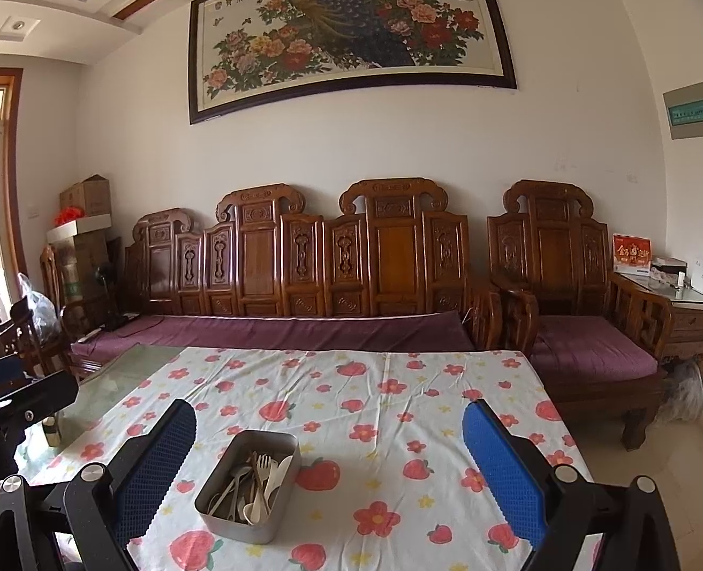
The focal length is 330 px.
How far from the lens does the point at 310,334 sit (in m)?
1.377

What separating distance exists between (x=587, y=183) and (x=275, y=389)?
175.1 centimetres

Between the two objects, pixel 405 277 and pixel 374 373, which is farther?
pixel 405 277

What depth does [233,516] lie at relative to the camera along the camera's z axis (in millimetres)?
384

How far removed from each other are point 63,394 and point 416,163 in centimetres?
161.9

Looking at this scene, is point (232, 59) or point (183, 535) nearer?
point (183, 535)

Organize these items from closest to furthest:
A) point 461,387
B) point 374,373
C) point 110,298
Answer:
1. point 461,387
2. point 374,373
3. point 110,298

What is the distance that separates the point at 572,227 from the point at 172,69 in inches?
98.25

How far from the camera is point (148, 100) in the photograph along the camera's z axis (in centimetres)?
164.3

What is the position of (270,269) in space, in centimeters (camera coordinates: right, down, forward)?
(-41.5, -8.4, 166.8)

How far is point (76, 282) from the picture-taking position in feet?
5.071

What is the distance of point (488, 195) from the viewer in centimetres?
148.9

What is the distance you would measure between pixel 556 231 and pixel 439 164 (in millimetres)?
669

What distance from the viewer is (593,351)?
0.966 meters

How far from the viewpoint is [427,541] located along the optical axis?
348 millimetres

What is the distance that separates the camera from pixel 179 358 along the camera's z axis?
3.159 ft

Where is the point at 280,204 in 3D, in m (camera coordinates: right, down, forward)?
(-0.359, -0.422, 1.643)

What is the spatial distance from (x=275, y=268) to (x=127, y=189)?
4.220 feet

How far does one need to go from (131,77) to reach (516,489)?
2714mm

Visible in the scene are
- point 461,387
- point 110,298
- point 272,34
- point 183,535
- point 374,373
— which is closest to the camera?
point 183,535

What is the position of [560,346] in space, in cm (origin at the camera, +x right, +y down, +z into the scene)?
(77.3, 20.6, 102.0)

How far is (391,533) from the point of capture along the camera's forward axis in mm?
370

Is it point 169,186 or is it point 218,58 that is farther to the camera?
point 169,186
